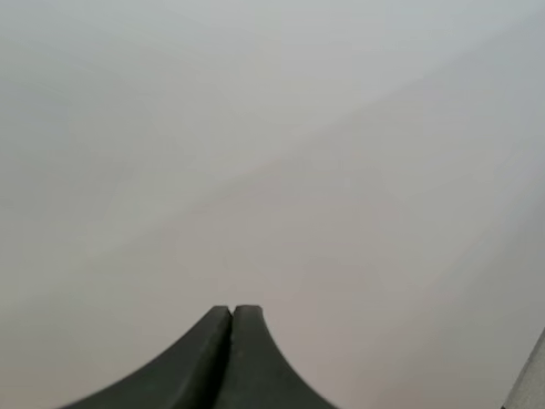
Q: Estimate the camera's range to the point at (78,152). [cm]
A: That's 34.8 cm.
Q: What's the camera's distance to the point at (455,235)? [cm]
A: 41.9 cm.
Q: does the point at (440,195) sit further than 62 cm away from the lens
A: nope
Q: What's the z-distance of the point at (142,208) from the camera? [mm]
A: Its depth is about 377 mm.
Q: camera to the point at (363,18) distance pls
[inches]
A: Around 12.6 in.
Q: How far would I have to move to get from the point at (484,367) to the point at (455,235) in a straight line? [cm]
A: The distance is about 21.0 cm.
